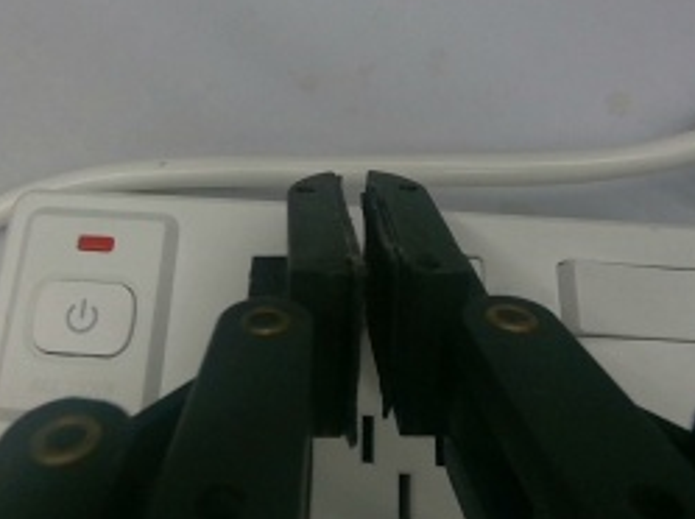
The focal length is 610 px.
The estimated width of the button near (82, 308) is 1.8 cm.
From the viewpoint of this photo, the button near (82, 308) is 11.1 cm away.
